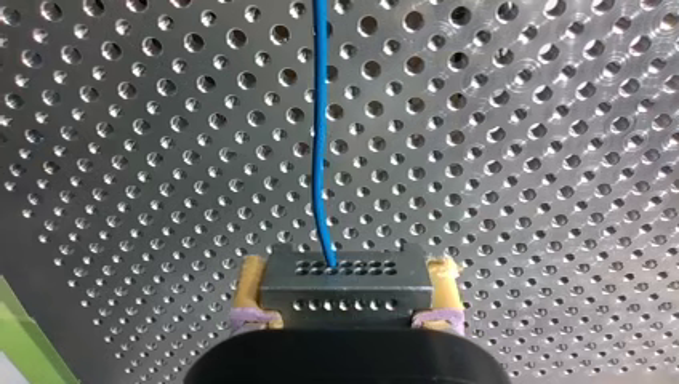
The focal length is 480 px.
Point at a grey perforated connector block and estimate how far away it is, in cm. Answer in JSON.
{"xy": [365, 293], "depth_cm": 11.0}
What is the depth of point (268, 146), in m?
0.258
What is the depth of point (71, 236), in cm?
29.9
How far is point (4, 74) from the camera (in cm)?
23.4
